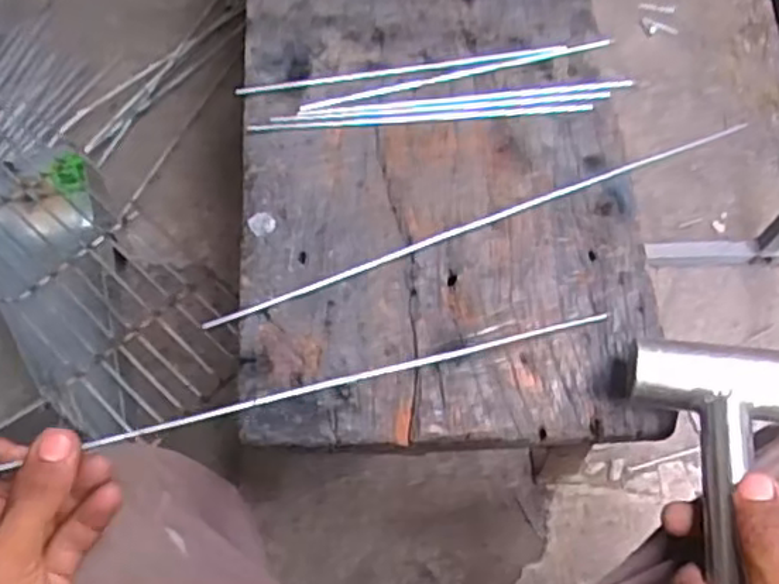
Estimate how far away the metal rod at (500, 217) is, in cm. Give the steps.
Edge pixels: (206, 326), (743, 124)
Actual span ≈ 35.3 cm
Span in the image = √((743 − 206)² + (326 − 124)²) = 574 px
Focal length ≈ 800 px
Depth = focal length × actual span ÷ span in the image = 800 × 35.3 ÷ 574 = 49.2 cm
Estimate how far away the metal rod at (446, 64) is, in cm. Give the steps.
Edge pixels: (236, 92), (609, 43)
Actual span ≈ 25.2 cm
Span in the image = √((609 − 236)² + (92 − 43)²) = 376 px
Depth = focal length × actual span ÷ span in the image = 800 × 25.2 ÷ 376 = 53.6 cm
